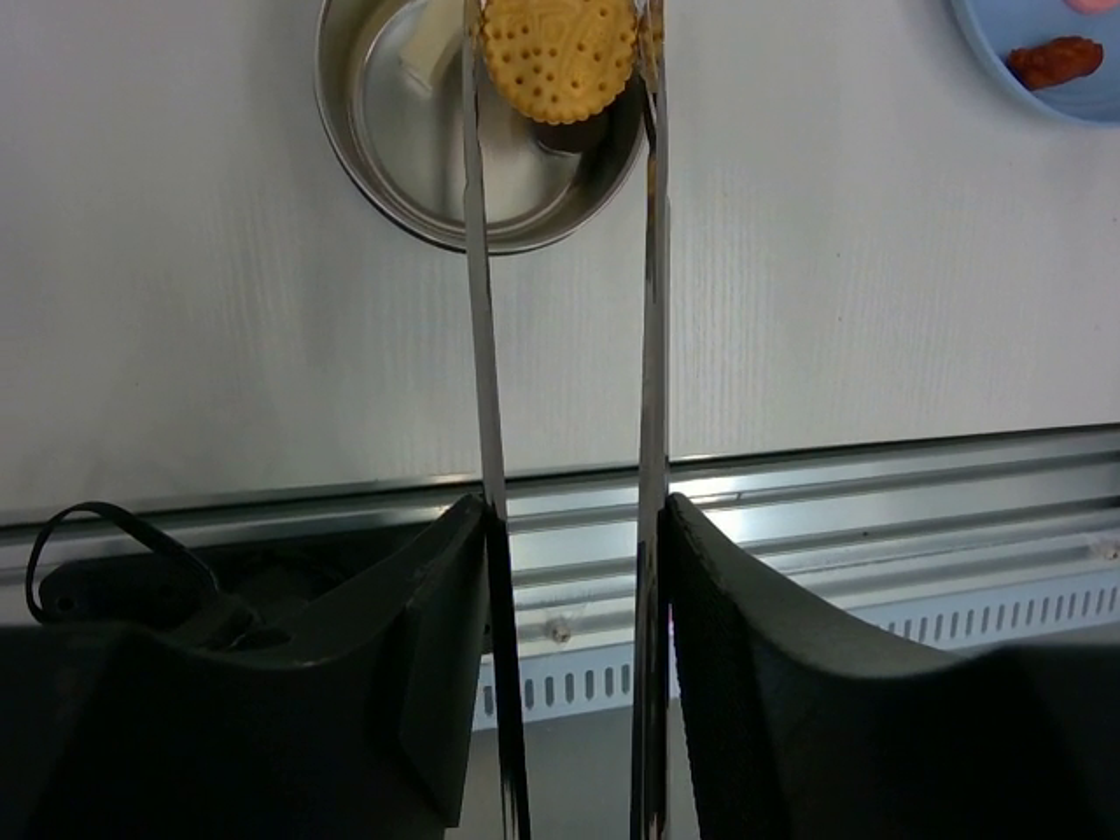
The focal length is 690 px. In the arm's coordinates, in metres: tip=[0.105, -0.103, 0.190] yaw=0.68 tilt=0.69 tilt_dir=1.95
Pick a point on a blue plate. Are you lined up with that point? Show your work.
Blue plate: at (998, 27)
Where the gripper would land if lowered straight down: (488, 383)
Gap right in the picture ≈ 0.251 m
Gap up in the picture ≈ 0.165 m
Picture right, in the arm's axes = (cos(yaw), sin(yaw)) = (cos(0.68), sin(0.68)) = (0.778, 0.629)
Picture up, in the arm's axes = (-sin(yaw), cos(yaw)) = (-0.629, 0.778)
Move = gap right * picture right + gap up * picture up = 0.251 * (0.778, 0.629) + 0.165 * (-0.629, 0.778) = (0.091, 0.286) m
New position = tip + move = (0.105, -0.103) + (0.091, 0.286) = (0.196, 0.183) m
Distance to move = sqrt(0.091^2 + 0.286^2) = 0.300 m
Lined up (within 0.02 m)? 0.300 >= 0.02, so no
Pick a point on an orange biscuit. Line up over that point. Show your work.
Orange biscuit: at (557, 53)
Where the gripper would land if lowered straight down: (488, 383)
Gap right in the picture ≈ 0.009 m
Gap up in the picture ≈ 0.106 m
Picture right, in the arm's axes = (cos(yaw), sin(yaw)) = (cos(0.68), sin(0.68)) = (0.778, 0.629)
Picture up, in the arm's axes = (-sin(yaw), cos(yaw)) = (-0.629, 0.778)
Move = gap right * picture right + gap up * picture up = 0.009 * (0.778, 0.629) + 0.106 * (-0.629, 0.778) = (-0.060, 0.088) m
New position = tip + move = (0.105, -0.103) + (-0.060, 0.088) = (0.045, -0.015) m
Distance to move = sqrt((-0.060)^2 + 0.088^2) = 0.107 m
Lined up to begin with (within 0.02 m)? 0.107 >= 0.02, so no
